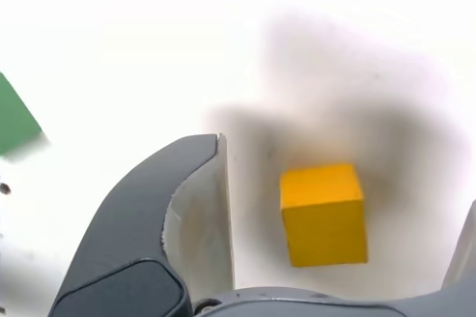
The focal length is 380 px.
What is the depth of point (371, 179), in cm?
21.7
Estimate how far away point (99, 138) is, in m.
0.231
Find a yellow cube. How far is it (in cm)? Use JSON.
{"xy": [322, 198], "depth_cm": 18.1}
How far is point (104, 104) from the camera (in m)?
0.220
